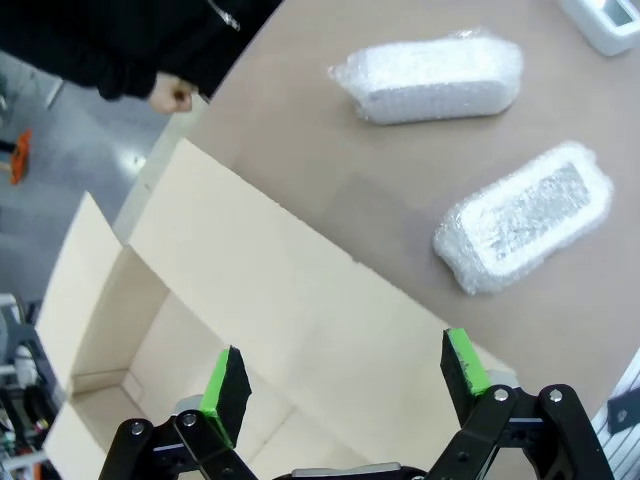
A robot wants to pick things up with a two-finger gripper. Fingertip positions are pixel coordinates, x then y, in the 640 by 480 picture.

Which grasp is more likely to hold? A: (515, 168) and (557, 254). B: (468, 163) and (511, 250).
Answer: A

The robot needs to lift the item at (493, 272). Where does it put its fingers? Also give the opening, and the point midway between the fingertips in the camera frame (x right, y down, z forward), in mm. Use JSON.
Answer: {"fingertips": [[501, 176], [549, 260]], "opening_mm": 90, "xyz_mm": [190, -25, 296]}

